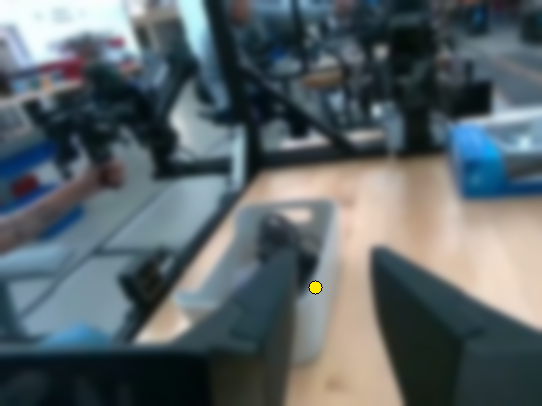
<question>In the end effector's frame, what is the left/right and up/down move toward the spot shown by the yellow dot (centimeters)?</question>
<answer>left by 0.0 / down by 12.8</answer>
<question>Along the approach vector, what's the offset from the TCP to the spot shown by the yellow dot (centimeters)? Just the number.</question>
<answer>18.1</answer>
